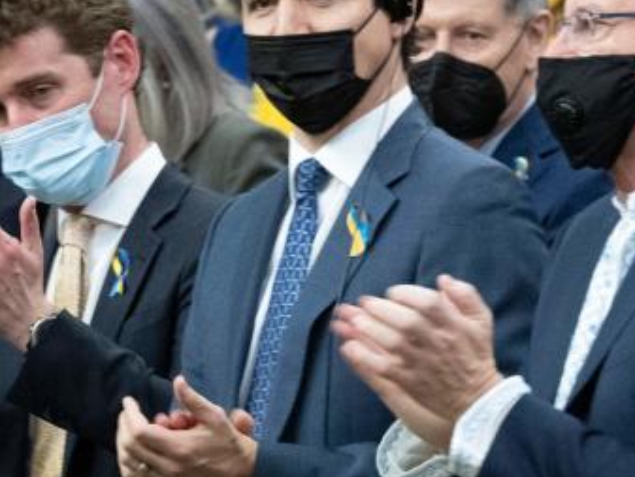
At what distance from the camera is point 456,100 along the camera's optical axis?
33.7ft

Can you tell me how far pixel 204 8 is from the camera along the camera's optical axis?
14.5 m

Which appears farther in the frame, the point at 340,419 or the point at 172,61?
the point at 172,61

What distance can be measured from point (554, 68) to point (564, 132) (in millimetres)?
147

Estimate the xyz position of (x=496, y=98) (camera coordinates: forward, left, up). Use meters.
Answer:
(10.28, -0.31, 0.24)

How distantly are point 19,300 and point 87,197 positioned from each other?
2.56ft

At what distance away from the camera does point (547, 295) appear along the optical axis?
7260mm

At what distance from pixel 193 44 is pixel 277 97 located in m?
2.80

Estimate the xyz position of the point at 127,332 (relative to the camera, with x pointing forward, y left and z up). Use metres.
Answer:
(8.45, 0.27, -0.14)

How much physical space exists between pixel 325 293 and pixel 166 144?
9.98 ft

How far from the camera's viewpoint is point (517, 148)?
403 inches

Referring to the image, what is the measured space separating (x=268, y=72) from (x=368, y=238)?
35 cm

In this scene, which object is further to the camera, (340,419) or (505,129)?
(505,129)

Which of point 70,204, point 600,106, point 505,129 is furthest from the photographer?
point 505,129

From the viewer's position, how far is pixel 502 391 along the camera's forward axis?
6.62m

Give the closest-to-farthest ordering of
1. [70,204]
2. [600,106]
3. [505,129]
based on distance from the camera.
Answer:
[600,106] < [70,204] < [505,129]

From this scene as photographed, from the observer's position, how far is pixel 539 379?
23.4 feet

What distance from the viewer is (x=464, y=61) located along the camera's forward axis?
1031 cm

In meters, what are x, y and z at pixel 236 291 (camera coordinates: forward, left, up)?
(7.90, 0.11, -0.07)

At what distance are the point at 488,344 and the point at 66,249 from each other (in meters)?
2.26

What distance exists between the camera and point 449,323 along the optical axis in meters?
6.58

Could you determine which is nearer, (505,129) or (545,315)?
(545,315)

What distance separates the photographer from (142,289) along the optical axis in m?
8.49
